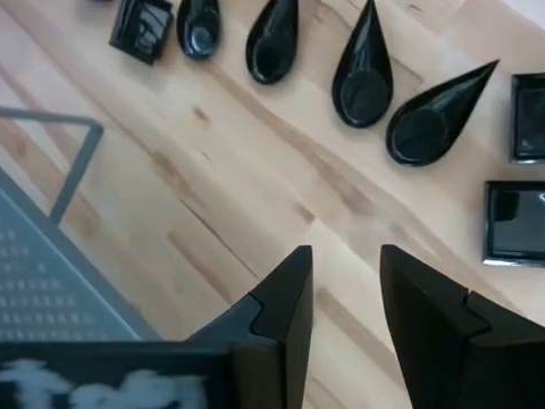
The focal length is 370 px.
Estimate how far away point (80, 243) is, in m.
0.434
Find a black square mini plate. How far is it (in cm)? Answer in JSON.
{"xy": [143, 22], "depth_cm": 35.7}
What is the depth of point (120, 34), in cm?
36.4
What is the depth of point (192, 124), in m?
0.365
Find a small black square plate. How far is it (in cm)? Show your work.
Location: (531, 208)
Edge pixels: (532, 266), (533, 182)
Apparent size = sqrt((533 - 532)**2 + (266 - 182)**2) = 84 px
Real size ~ 6.0 cm
Depth = focal length * real size / apparent size = 370 * 6.0 / 84 = 26.4 cm
